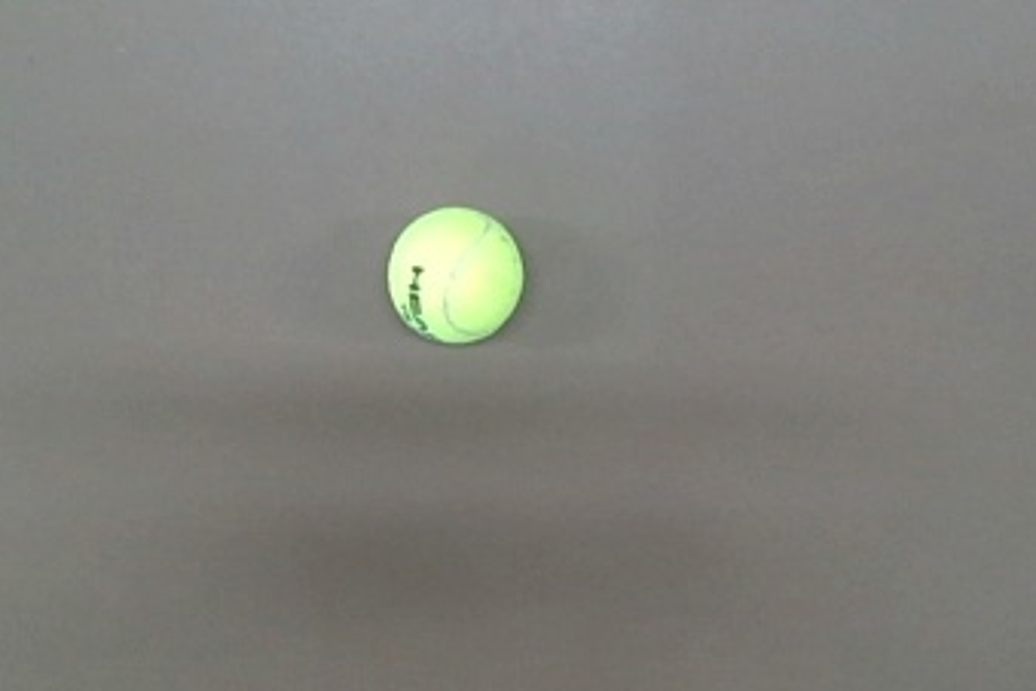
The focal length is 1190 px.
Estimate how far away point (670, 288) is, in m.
0.614
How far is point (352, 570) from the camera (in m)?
0.635
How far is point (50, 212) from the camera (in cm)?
60.7
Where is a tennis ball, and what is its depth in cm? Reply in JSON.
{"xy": [453, 258], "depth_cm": 55.6}
